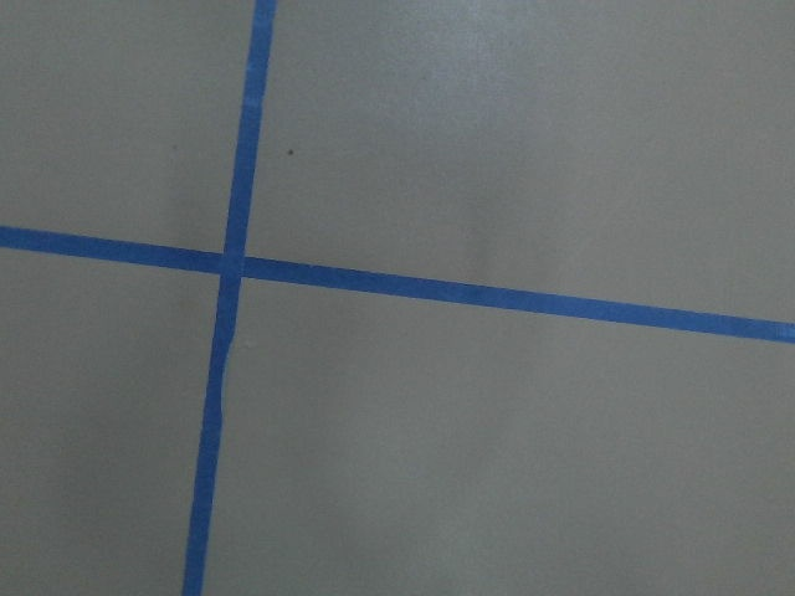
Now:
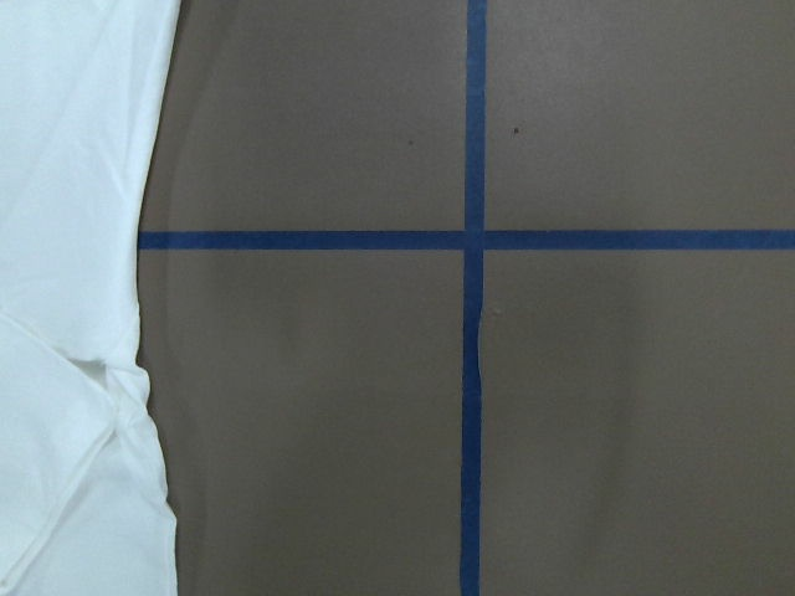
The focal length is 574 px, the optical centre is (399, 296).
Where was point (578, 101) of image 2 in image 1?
[360, 130]
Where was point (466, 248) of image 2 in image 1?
[223, 273]
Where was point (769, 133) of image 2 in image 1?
[546, 193]
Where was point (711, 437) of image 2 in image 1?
[447, 492]
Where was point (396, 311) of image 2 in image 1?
[138, 332]
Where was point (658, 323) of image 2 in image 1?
[412, 373]
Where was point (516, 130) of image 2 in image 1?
[290, 152]
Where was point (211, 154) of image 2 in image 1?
out of view
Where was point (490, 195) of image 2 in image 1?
[255, 218]
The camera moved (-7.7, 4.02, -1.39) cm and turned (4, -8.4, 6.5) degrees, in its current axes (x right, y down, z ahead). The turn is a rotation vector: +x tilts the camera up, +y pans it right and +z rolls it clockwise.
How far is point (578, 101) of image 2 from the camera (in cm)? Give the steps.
Match in image 1: (360, 130)
Lens distortion: small
Without the rotation = (360, 130) rotated by (-4, 8.4, -6.5) degrees = (428, 173)
Shift in x = 428 - 578 = -150 px
Pixels from centre = 428 - 399 = 29 px
Depth = (focal length · move right - pixels from centre · move ahead) / shift = (574 · (-7.7) - 29 · (-1.39)) / (-150) = (-4419.8 - (-40.31)) / (-150) = -4379.49 / (-150) = 29.2 cm
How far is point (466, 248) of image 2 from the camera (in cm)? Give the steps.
Match in image 1: (223, 273)
Lens distortion: small
Without the rotation = (223, 273) rotated by (-4, 8.4, -6.5) degrees = (312, 328)
Shift in x = 312 - 466 = -154 px
Pixels from centre = 312 - 399 = -87 px
Depth = (focal length · move right - pixels from centre · move ahead) / shift = (574 · (-7.7) - (-87) · (-1.39)) / (-154) = (-4419.8 - 120.93) / (-154) = -4540.73 / (-154) = 29.5 cm
